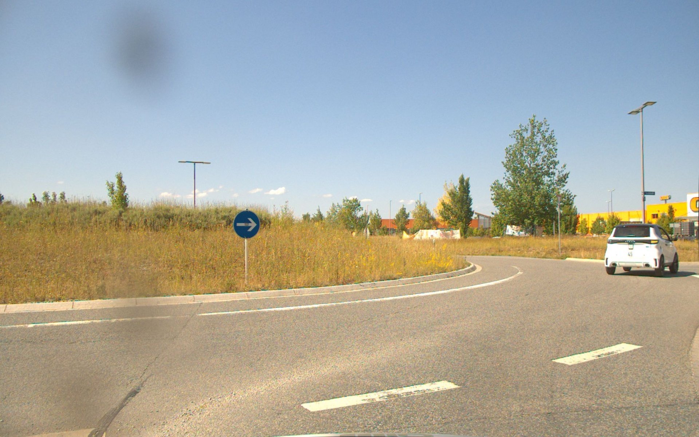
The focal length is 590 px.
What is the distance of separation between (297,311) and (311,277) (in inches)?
119

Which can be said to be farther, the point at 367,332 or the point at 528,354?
the point at 367,332

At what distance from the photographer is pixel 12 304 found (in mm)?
10095

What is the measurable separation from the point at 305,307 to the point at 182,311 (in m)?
2.02

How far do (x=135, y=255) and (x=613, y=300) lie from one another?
419 inches

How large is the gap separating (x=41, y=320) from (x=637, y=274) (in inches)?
603

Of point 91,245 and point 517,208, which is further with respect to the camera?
point 517,208

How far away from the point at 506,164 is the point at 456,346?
48.7 meters

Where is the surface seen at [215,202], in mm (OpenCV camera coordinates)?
(-4715, -390, 19829)

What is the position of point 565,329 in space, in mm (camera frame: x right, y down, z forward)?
(2879, 1489, 8030)

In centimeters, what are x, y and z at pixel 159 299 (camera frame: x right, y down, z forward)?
(-348, 143, 1046)

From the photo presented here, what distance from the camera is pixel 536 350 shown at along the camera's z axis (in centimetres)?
665

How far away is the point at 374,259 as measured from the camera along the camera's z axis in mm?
17037

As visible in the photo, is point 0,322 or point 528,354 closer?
point 528,354

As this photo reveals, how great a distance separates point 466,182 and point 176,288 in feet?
164

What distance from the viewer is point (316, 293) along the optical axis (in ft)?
38.7

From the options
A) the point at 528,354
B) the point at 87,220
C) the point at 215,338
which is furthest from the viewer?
the point at 87,220

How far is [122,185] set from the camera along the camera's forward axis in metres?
20.3

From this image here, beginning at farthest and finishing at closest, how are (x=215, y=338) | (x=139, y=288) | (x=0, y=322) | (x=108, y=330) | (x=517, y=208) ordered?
(x=517, y=208), (x=139, y=288), (x=0, y=322), (x=108, y=330), (x=215, y=338)

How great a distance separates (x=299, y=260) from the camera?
15.1 m

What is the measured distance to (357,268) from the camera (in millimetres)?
14485

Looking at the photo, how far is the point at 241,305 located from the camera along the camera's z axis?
1019 centimetres

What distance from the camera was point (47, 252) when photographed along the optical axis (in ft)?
46.3
